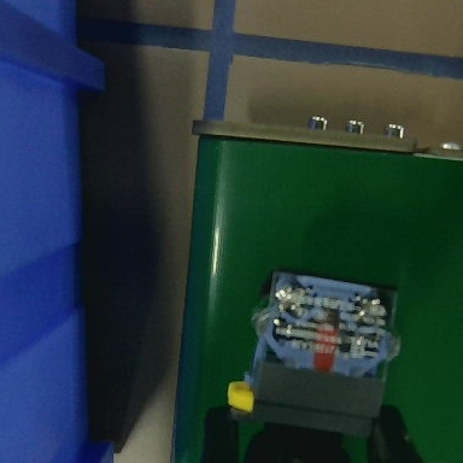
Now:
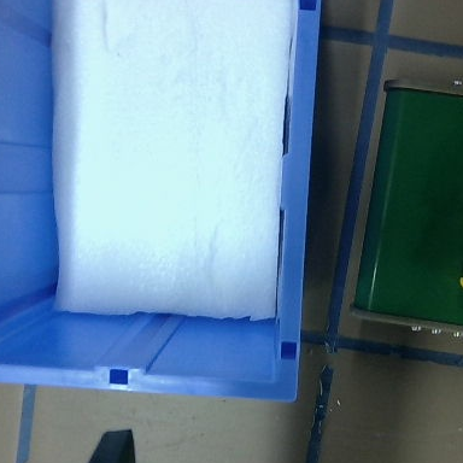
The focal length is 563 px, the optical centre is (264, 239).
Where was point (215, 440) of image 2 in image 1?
out of view
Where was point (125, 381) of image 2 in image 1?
out of view
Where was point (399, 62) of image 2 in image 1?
[253, 75]
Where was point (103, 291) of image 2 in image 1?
out of view
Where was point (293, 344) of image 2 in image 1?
out of view
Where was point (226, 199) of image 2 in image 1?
out of view
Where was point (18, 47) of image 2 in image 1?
out of view
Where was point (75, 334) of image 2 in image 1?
out of view
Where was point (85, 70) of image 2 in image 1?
out of view
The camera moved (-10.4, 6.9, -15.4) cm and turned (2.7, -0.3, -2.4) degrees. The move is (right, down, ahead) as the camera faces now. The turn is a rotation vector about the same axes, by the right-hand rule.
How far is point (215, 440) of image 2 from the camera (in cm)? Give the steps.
Same point in image 1: out of view, so can't triangulate
Depth ≈ 47.3 cm
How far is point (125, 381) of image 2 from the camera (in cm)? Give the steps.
Same point in image 1: out of view, so can't triangulate
Depth ≈ 32.4 cm
